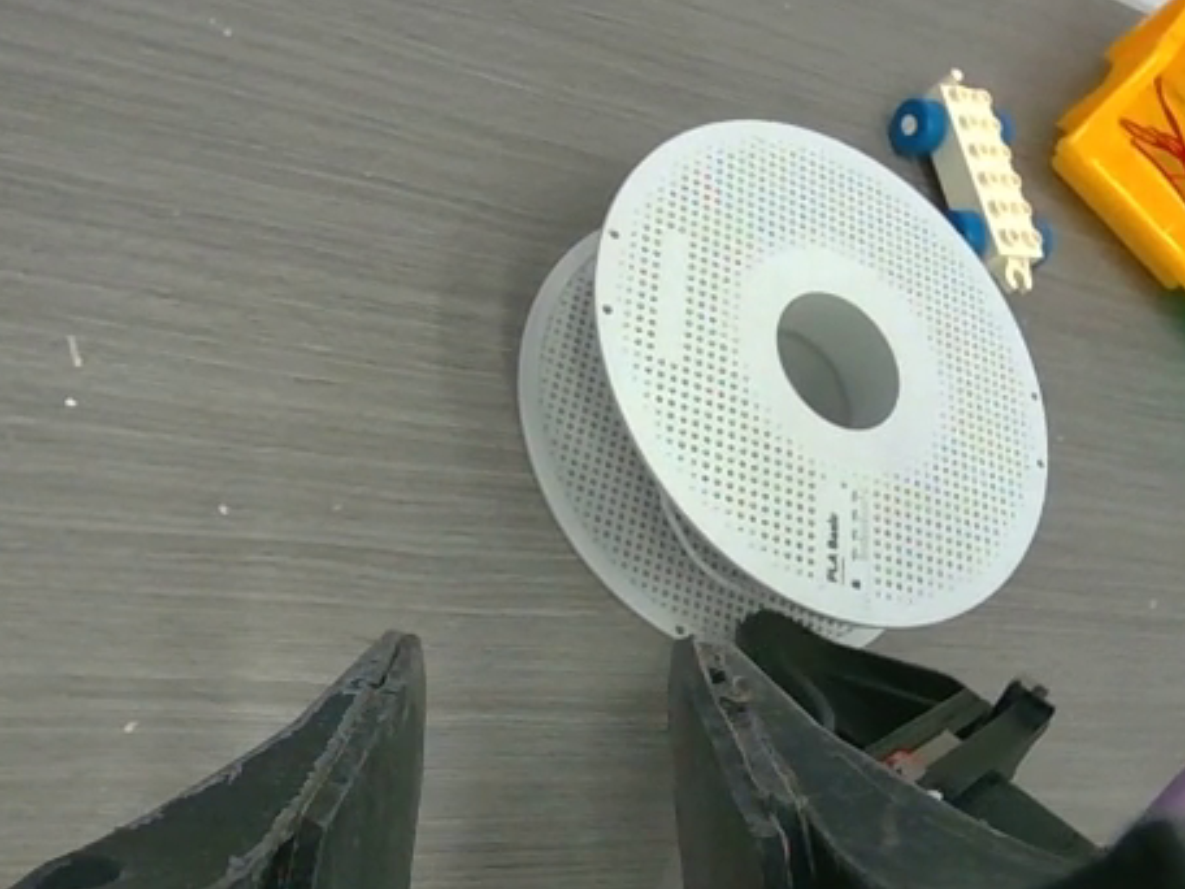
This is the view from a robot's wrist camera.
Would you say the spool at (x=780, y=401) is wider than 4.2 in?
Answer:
yep
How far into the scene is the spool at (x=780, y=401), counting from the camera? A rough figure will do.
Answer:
It's 0.38 m away.
